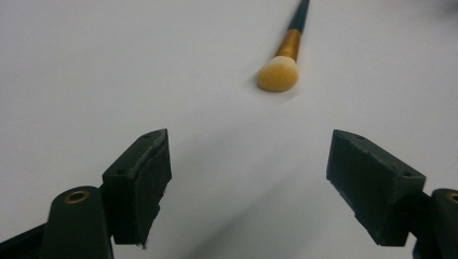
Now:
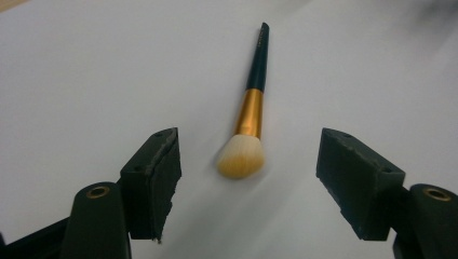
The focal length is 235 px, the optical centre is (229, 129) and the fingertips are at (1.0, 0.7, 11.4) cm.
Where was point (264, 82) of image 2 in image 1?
[303, 28]
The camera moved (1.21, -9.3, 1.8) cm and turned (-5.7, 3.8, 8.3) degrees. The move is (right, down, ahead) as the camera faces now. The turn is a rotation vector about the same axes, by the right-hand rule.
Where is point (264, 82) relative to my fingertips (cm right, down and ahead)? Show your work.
In image 1: (303, 28)
Lens distortion: small
With the camera's turn undone = (303, 28) rotated by (5.7, -3.8, -8.3) degrees = (272, -8)
Disparity in y = -8 - 82 = -90 px
Pixels from centre = -8 - 129 = -137 px
Depth = (focal length × move down - pixels from centre × move ahead) / disparity = (235 × (-9.3) - (-137) × 1.8) / (-90) = (-2185.5 - (-246.6)) / (-90) = -1938.9 / (-90) = 21.5 cm
Right of the camera = (x - centre x) × depth / focal length = (264 - 229) × 21.5 / 235 = 3.2 cm
Down from the camera = (y - centre y) × depth / focal length = (82 - 129) × 21.5 / 235 = -4.3 cm
From the fingertips = (right, down, depth) - fingertips = (3.2, -4.3, 21.5) - (1.0, 0.7, 11.4) = (2.2, -5.0, 10.1) cm
Would closing now pinch that exact spot? no
